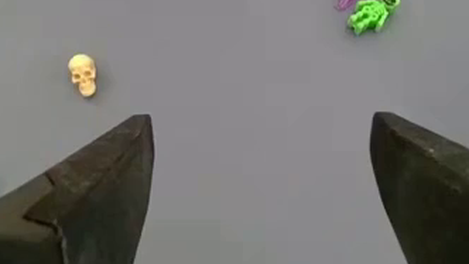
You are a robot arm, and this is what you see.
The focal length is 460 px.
Operator: If you reflected this image in a mirror held along its side edge, would the reflection show the green skeleton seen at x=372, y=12 to the left or right of the cream skull?
Robot: Left.
Operator: In which direction, leftward or rightward from the camera, would a sideways sweep of the cream skull bring it into contact with the green skeleton?
Robot: Rightward.
